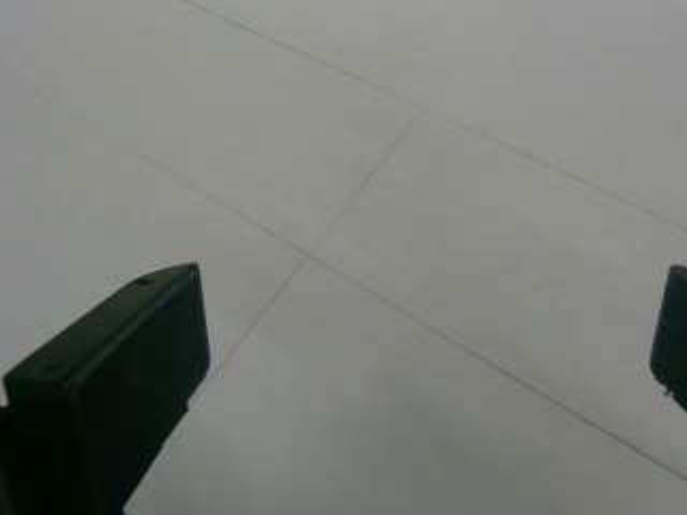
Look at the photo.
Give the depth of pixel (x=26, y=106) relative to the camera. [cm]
25.0 cm
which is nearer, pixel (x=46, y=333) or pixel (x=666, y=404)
pixel (x=666, y=404)
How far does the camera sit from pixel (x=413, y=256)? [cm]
19.0 cm
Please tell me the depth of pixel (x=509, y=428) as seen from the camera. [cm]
15.8 cm
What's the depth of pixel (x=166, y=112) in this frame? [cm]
23.8 cm
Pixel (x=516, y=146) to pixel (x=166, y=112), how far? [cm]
17.0 cm
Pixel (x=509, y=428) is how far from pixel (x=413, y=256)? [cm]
7.4 cm
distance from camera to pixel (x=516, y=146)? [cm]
20.7 cm
